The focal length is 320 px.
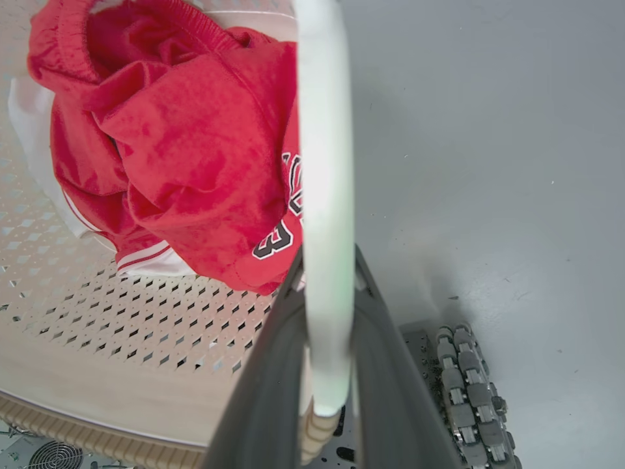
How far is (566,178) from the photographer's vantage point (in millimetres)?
375

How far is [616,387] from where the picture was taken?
0.421 metres

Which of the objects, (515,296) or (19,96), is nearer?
(19,96)

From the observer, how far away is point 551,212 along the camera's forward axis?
38.9 centimetres

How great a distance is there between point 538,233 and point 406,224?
0.167 meters

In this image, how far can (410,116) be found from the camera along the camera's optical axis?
0.406m

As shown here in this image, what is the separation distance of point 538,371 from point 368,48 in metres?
0.506

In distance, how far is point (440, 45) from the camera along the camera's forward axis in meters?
0.376

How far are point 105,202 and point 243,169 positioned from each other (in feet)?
0.417

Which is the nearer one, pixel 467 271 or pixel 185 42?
pixel 185 42

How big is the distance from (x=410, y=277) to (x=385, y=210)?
106mm

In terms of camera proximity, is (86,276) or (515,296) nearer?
(86,276)

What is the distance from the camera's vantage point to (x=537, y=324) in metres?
0.429

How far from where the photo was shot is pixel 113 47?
21.2 centimetres

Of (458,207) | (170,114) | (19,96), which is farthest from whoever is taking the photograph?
(458,207)

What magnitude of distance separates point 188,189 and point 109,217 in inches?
3.77

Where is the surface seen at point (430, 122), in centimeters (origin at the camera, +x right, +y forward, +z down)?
(15.0, 40.1, -14.5)

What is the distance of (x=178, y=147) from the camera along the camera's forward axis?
7.53 inches

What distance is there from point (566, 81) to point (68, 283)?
1.790ft

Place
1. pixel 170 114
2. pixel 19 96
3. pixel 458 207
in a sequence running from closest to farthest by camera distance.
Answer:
pixel 170 114, pixel 19 96, pixel 458 207

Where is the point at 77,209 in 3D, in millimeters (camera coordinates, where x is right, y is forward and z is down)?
(-183, 248, -20)

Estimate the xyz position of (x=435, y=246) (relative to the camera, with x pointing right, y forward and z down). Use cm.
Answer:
(17.0, 44.0, 1.6)

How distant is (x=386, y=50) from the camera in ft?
1.283
